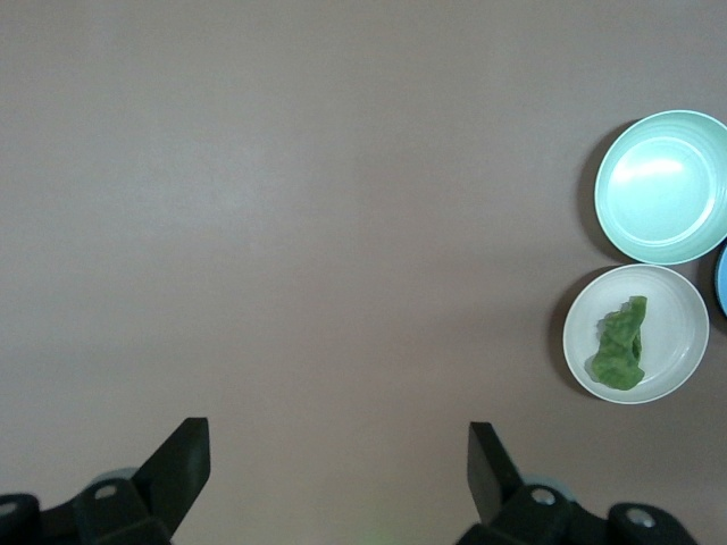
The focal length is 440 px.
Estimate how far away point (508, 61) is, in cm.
57.1
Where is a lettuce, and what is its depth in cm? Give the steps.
Pixel: (619, 348)
Edge pixels: (617, 388), (620, 309)
Apparent size = sqrt((620 - 617)**2 + (388 - 309)**2) = 79 px
Actual size ~ 11.1 cm
Distance from the camera = focal length * actual size / apparent size = 440 * 11.1 / 79 = 61.8 cm
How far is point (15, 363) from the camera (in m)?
0.63
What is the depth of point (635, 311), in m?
0.59
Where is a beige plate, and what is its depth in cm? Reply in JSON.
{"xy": [677, 328], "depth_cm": 60.9}
